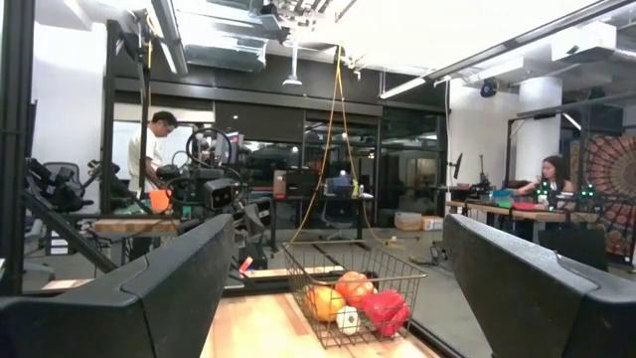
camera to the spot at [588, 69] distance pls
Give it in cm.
Approx. 434.3 cm

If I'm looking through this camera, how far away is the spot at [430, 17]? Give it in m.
Approx. 3.468 m

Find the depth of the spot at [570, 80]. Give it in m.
Approx. 4.717 m

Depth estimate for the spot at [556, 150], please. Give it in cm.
Approx. 377.1 cm

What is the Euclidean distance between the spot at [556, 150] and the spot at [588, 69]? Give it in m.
Approx. 1.547 m

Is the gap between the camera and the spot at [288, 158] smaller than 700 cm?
Yes

